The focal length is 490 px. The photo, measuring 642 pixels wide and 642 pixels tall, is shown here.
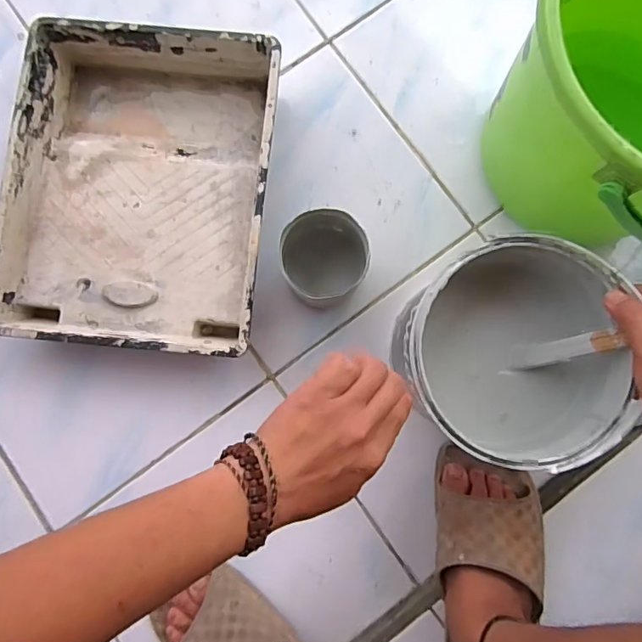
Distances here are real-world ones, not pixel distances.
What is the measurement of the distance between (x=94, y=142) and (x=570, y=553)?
2.332 ft

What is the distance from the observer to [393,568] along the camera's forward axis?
1.879 ft

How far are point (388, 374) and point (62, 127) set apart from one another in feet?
1.71

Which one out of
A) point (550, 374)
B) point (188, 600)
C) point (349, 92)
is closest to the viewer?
point (550, 374)

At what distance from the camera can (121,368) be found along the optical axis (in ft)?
1.85

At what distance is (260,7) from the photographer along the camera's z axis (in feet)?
2.02

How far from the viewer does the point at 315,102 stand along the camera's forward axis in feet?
1.98

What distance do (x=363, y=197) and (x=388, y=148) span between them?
0.07 metres

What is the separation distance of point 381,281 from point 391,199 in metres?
0.10

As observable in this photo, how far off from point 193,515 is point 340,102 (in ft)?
1.66

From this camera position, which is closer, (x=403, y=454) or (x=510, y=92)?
(x=510, y=92)

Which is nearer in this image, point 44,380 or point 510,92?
point 510,92

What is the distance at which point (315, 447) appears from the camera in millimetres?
317

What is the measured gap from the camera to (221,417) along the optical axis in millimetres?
584

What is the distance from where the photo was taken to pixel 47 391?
1.893 ft

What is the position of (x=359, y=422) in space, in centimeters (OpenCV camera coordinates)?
(2.5, 6.4, 32.1)

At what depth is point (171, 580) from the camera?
0.883 feet

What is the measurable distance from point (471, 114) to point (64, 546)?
0.59 meters

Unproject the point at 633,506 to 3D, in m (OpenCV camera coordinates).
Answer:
(0.330, 0.195, 0.538)

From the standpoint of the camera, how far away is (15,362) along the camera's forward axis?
1.896ft

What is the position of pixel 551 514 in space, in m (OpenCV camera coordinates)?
(0.248, 0.206, 0.547)

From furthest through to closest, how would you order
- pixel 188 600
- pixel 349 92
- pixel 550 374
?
pixel 349 92 > pixel 188 600 > pixel 550 374
